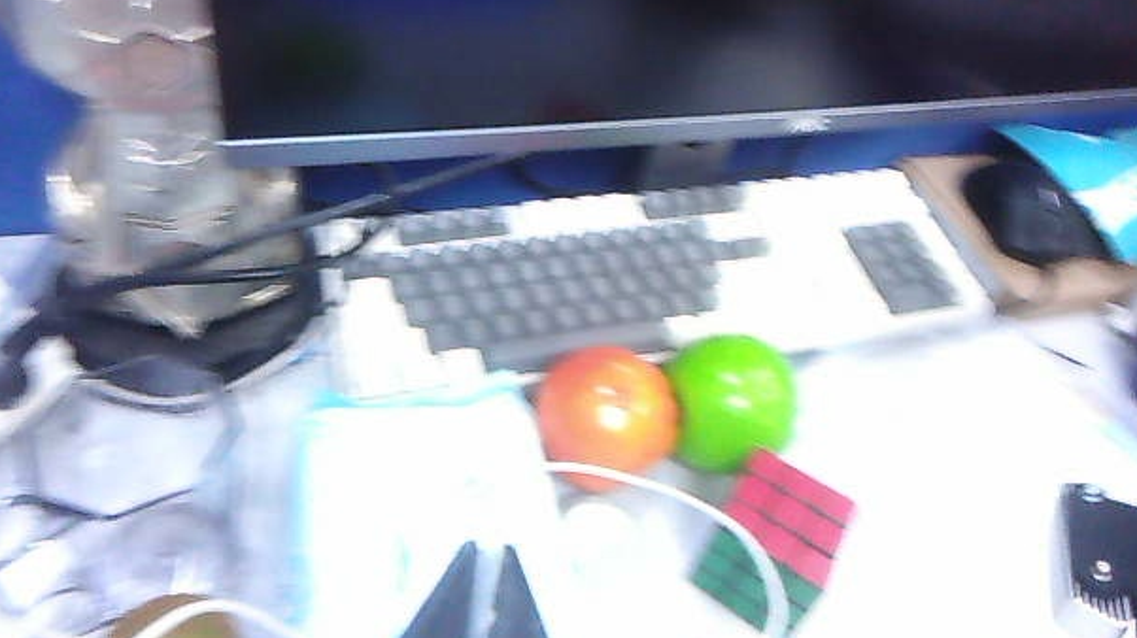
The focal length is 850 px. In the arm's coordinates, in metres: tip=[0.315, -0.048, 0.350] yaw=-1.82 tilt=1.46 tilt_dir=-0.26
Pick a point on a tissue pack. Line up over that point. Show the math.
Tissue pack: pixel (414, 495)
Spot straight below the gripper: below the image
Gap right in the image ~ -0.040 m
Gap up in the image ~ 0.199 m
Image right, in the arm's axes = (cos(yaw), sin(yaw)) = (cos(-1.82), sin(-1.82)) = (-0.247, -0.969)
Image up, in the arm's axes = (-sin(yaw), cos(yaw)) = (0.969, -0.247)
Move = gap right * image right + gap up * image up = -0.040 * (-0.247, -0.969) + 0.199 * (0.969, -0.247) = (0.203, -0.010) m
Target = tip + move = (0.315, -0.048) + (0.203, -0.010) = (0.518, -0.058) m
Distance to move = sqrt(0.203**2 + (-0.010)**2) = 0.203 m
Lined up before moving (within 0.02 m)? 0.203 >= 0.02, so no
